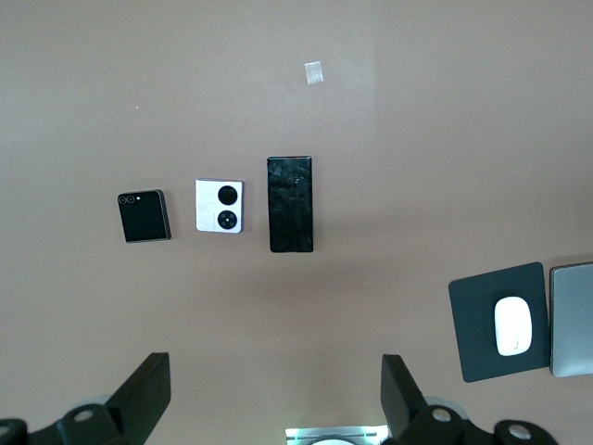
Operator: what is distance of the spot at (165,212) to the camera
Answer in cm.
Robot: 59 centimetres
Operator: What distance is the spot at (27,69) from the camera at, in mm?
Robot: 548 millimetres
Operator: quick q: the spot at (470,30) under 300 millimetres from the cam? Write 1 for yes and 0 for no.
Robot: 0
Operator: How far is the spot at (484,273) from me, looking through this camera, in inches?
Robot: 24 inches
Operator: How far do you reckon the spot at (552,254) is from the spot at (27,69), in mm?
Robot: 897 millimetres
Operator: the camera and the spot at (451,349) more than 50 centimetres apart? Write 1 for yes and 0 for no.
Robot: 1
